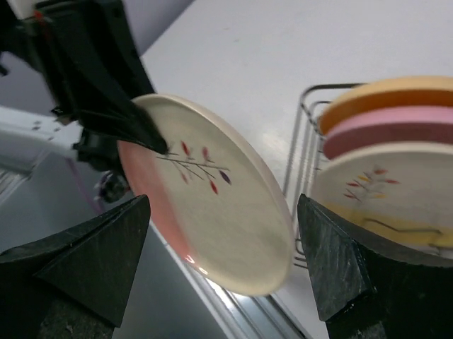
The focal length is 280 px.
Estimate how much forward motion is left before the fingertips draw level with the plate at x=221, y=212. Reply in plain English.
The plate at x=221, y=212 is 4.5 cm ahead.
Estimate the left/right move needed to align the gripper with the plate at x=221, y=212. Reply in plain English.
From here, 0.4 cm left.
